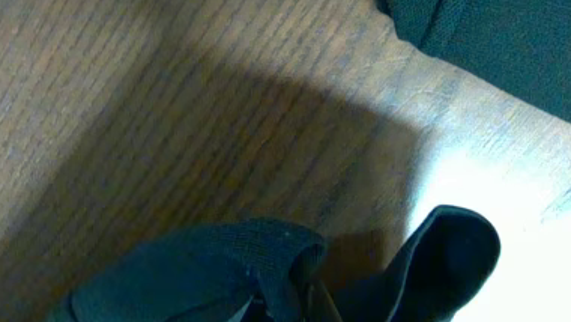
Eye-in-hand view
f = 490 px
Prompt: Please verify whether the lens is less than 20in from the point at 101,277. Answer yes or no.
Response: Yes

Prompt: please estimate depth for the point at 102,3
Response: 6.5in

Prompt: Tell me how far into the scene the point at 178,160 sits, measured from the camera.
Response: 7.1in

